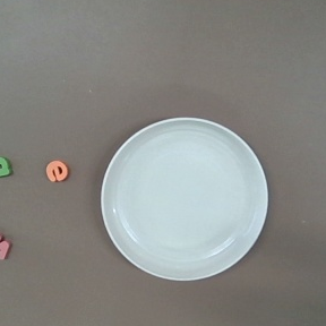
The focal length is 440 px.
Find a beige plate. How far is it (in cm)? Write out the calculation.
Position in the image: (185, 198)
Opposite edges: (101, 199), (268, 199)
Size in pixels = 268 - 101 = 167 px
Actual size ≈ 20.0 cm
Depth = focal length × actual size / size in pixels = 440 × 20.0 / 167 = 52.7 cm
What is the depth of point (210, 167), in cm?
53.1
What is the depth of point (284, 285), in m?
0.568
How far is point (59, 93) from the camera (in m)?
0.523
